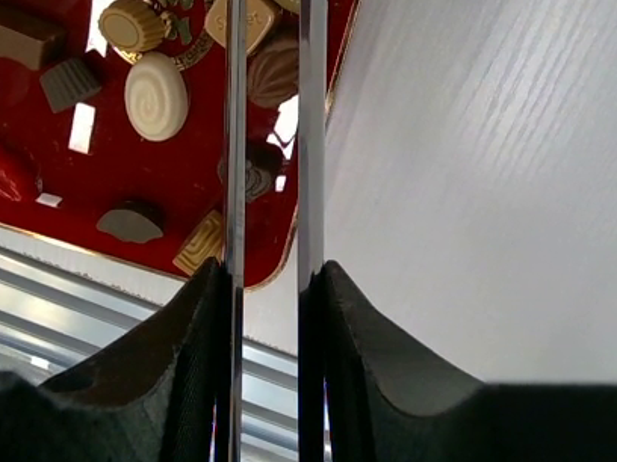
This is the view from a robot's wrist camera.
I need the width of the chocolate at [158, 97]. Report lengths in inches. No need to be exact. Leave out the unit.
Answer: 1
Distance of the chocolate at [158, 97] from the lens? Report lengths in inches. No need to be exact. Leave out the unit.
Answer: 10
